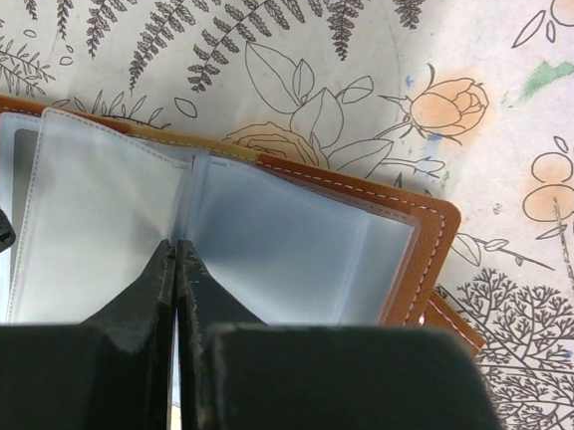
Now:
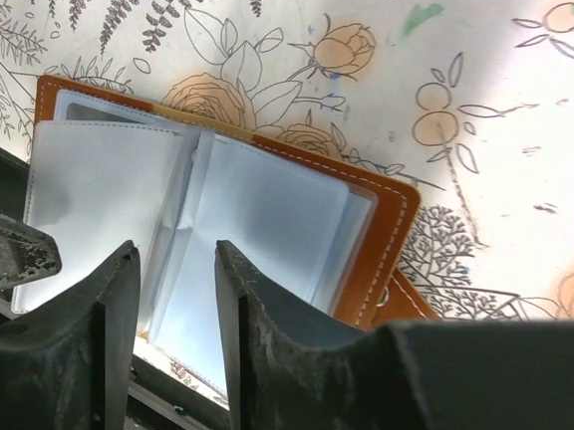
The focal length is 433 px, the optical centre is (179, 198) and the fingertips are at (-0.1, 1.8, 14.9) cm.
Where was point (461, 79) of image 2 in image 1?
out of view
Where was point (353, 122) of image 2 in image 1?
[451, 191]
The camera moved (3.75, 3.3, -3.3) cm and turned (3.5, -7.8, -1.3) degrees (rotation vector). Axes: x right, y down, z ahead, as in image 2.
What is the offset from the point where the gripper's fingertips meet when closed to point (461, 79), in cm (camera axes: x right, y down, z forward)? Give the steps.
In image 1: out of view, so can't triangulate
Depth ≈ 13.2 cm
Right of the camera = (x − centre x) × depth ÷ focal length = (461 − 179) × 13.2 ÷ 433 = 8.6 cm
Down from the camera = (y − centre y) × depth ÷ focal length = (79 − 198) × 13.2 ÷ 433 = -3.6 cm
Offset = (right, down, depth) − fingertips = (8.6, -3.6, 13.2) − (-0.1, 1.8, 14.9) = (8.7, -5.4, -1.7) cm
Between the fingers? no
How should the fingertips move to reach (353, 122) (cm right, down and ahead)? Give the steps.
In image 1: (451, 191)
Lens distortion: small
With the camera's turn undone = (451, 191) rotated by (-3.5, 7.8, 1.3) degrees = (542, 226)
Shift in x = 542 − 353 = 189 px
Pixels from centre = 542 − 179 = 363 px
Depth = (focal length × move right − pixels from centre × move ahead) ÷ shift = (433 × 3.75 − 363 × (-3.3)) ÷ 189 = (1623.75 − (-1197.9)) ÷ 189 = 2821.65 ÷ 189 = 14.9 cm
Right of the camera = (x − centre x) × depth ÷ focal length = (353 − 179) × 14.9 ÷ 433 = 6.0 cm
Down from the camera = (y − centre y) × depth ÷ focal length = (122 − 198) × 14.9 ÷ 433 = -2.6 cm
Offset = (right, down, depth) − fingertips = (6.0, -2.6, 14.9) − (-0.1, 1.8, 14.9) = (6.1, -4.4, 0.0) cm
Between the fingers? no
